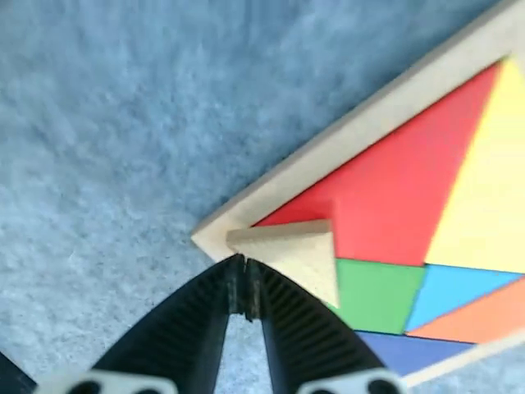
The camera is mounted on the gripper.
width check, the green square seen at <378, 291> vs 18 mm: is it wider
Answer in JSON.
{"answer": true}
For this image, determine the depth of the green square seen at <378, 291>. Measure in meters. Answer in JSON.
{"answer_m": 0.139}
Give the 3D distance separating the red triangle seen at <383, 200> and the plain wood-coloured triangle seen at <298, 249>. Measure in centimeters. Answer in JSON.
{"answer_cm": 3.2}
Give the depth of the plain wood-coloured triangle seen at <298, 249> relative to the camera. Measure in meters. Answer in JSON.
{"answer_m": 0.122}
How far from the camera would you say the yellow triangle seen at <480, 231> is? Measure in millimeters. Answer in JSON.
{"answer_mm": 124}
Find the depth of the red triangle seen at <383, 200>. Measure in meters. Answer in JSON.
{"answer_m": 0.120}
